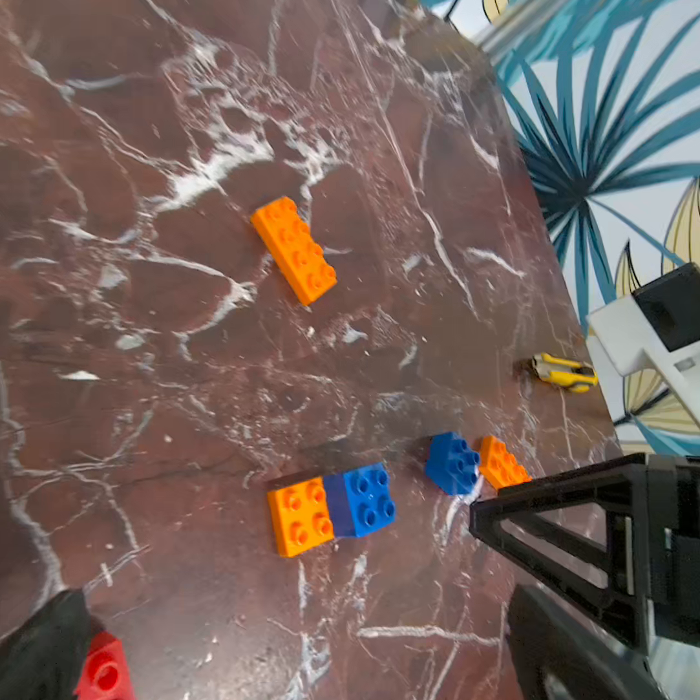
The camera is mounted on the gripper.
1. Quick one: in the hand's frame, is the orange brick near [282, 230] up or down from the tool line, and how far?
up 32 mm
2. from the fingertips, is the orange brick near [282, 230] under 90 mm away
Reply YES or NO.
NO
